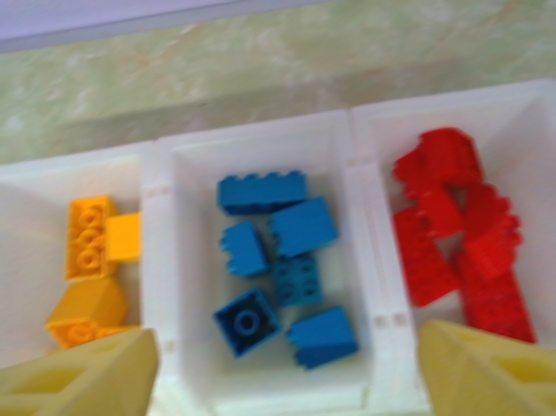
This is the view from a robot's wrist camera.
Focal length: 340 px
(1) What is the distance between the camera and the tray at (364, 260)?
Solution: 18.1 cm
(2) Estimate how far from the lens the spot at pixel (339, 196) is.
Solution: 22.2 cm
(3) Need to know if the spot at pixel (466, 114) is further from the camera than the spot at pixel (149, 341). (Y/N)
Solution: Y
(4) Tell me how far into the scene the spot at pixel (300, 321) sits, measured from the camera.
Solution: 23.2 cm
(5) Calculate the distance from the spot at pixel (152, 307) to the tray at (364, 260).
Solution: 11.9 cm
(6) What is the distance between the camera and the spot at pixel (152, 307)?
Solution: 18.6 cm
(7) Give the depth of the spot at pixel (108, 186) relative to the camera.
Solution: 24.7 cm
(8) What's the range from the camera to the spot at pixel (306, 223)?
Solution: 23.4 cm
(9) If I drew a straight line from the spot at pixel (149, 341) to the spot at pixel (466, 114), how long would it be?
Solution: 21.4 cm
